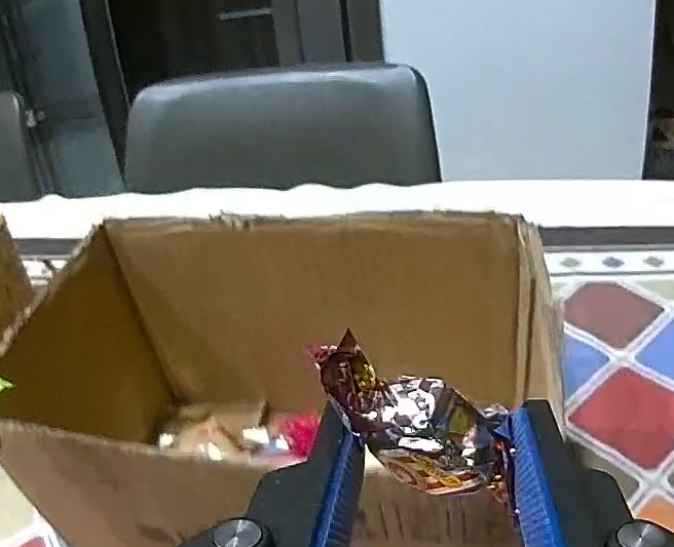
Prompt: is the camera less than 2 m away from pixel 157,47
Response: No

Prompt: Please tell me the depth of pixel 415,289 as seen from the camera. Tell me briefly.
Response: 0.317 m.

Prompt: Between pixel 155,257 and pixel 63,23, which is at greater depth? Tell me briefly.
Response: I think pixel 63,23.

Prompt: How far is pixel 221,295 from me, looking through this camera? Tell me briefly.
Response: Pixel 221,295 sits about 0.345 m away.

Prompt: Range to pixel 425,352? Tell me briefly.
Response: That's 0.342 m.

